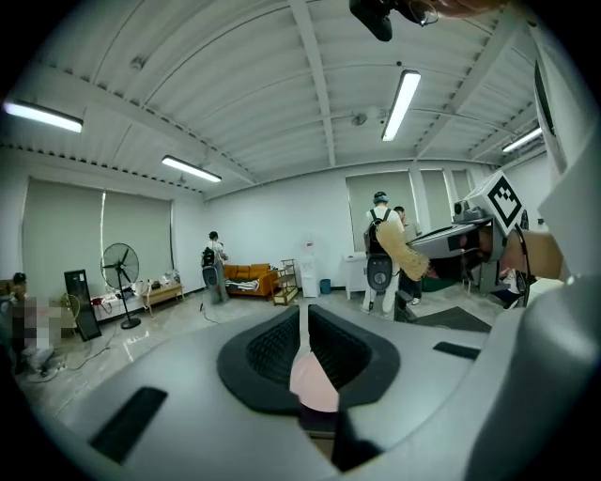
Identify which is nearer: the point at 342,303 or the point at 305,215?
the point at 342,303

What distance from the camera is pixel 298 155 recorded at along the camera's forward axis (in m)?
2.511

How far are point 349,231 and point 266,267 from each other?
198.5cm

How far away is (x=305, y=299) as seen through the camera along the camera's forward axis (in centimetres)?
259.6

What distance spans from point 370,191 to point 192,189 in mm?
4460

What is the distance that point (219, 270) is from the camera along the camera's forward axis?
2.531 meters

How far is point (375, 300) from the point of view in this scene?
7.146 feet

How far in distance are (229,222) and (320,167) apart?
263.6 cm

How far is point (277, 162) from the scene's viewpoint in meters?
2.699

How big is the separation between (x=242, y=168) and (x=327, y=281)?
2950 mm

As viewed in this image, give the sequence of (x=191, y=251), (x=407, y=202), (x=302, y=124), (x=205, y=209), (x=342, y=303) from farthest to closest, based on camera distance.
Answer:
(x=205, y=209) → (x=191, y=251) → (x=407, y=202) → (x=342, y=303) → (x=302, y=124)

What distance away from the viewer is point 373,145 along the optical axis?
7.290 feet

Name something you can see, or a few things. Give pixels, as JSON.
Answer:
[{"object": "plate", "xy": [313, 383]}]

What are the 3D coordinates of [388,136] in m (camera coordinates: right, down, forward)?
(1.225, -1.425, 1.556)

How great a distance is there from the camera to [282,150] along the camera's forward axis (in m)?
2.299

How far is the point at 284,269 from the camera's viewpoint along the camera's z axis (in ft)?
8.963

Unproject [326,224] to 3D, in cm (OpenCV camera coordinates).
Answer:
(53.1, -28.8, 297.2)
